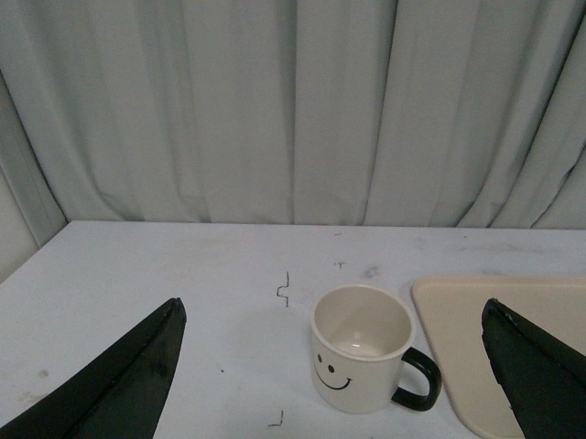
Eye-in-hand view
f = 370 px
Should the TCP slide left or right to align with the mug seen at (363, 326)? right
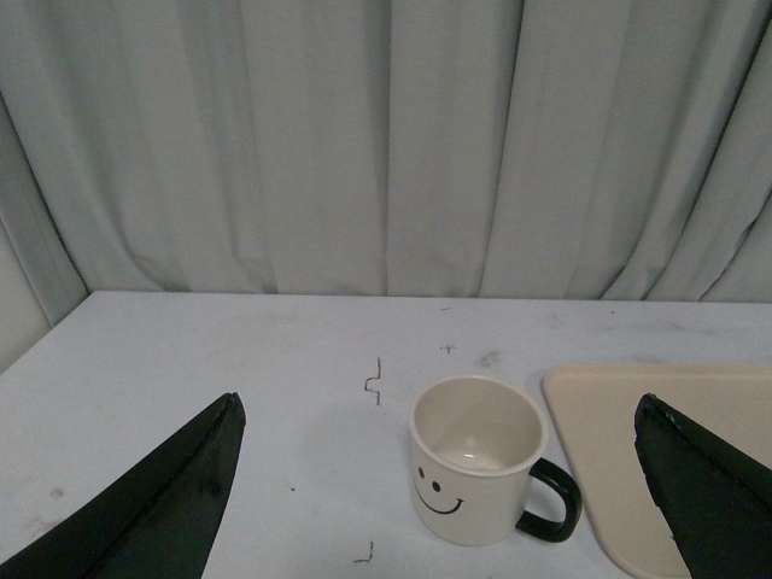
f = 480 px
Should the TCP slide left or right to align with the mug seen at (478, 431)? right
